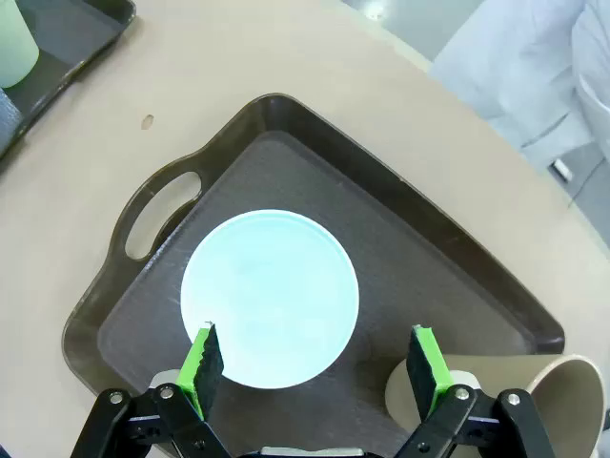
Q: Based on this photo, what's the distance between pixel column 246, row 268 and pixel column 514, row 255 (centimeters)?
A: 26.6 cm
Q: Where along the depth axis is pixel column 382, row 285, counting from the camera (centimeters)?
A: 27.5 cm
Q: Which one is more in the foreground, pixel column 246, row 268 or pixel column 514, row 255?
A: pixel column 246, row 268
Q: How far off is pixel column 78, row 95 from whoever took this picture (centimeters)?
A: 26.8 cm
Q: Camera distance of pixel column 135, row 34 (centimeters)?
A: 29.1 cm
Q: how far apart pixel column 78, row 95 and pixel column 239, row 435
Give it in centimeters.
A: 34.3 cm
